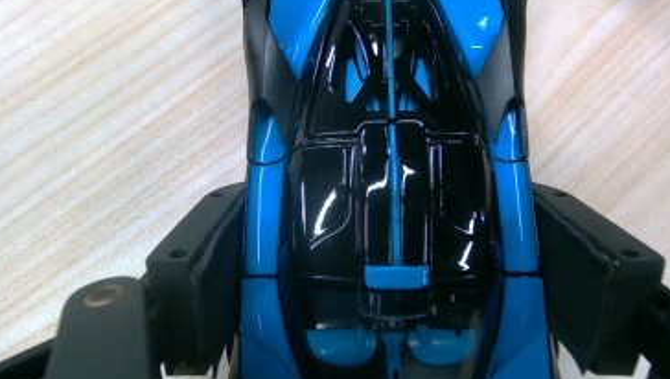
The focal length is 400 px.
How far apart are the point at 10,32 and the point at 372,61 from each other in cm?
11.9

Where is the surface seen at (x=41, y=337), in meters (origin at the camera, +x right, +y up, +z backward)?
(-0.077, -0.039, -0.106)

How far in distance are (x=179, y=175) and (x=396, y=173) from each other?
0.223ft

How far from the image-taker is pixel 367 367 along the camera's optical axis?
0.074 meters

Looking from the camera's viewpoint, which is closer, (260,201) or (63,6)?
(260,201)

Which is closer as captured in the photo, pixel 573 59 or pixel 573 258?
pixel 573 258

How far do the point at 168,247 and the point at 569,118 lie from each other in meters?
0.111

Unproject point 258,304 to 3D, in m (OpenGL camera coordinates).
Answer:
(-0.014, -0.022, -0.076)

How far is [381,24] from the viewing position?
0.079 m

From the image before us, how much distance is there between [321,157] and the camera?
0.254 feet

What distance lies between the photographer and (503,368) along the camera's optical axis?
0.238 feet

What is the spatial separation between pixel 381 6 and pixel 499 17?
24 millimetres

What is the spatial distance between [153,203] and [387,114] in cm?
7.3

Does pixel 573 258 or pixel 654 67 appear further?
pixel 654 67

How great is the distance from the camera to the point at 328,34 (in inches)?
3.12

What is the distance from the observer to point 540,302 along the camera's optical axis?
74mm

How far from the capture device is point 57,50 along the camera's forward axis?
122 millimetres

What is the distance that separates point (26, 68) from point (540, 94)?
0.154 m

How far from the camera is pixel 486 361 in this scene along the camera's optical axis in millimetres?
73

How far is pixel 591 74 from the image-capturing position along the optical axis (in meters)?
0.117

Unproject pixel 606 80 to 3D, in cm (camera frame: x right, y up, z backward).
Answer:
(8.1, 3.3, -11.6)
